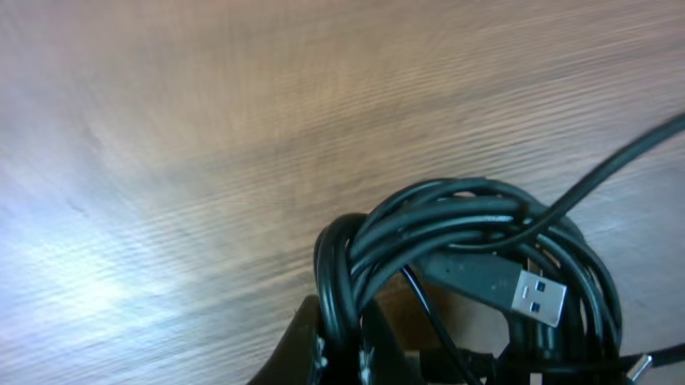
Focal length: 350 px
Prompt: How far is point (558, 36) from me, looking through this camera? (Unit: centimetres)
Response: 17.1 cm.

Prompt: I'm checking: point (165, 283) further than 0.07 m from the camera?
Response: Yes

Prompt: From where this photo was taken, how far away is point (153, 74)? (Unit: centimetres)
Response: It's roughly 15.8 cm from the lens.

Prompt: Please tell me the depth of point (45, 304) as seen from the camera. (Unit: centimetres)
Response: Estimated at 13.4 cm.

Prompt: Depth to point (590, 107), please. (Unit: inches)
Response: About 6.4 in.

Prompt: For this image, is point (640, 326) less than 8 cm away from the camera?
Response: No

